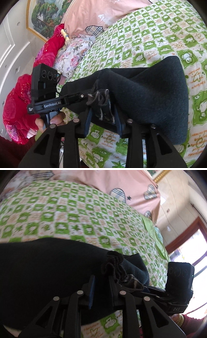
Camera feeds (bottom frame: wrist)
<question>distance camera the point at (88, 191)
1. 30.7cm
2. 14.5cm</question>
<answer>1. 30.7cm</answer>
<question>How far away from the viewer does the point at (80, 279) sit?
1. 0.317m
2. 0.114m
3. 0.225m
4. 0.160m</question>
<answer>2. 0.114m</answer>
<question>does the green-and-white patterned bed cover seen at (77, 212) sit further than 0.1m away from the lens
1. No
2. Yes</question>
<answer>2. Yes</answer>
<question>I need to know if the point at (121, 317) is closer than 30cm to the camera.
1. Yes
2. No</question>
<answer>1. Yes</answer>
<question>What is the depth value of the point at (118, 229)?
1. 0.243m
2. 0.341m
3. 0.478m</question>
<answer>2. 0.341m</answer>
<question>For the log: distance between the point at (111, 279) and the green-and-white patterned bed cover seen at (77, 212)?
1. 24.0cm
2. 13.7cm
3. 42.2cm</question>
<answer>1. 24.0cm</answer>
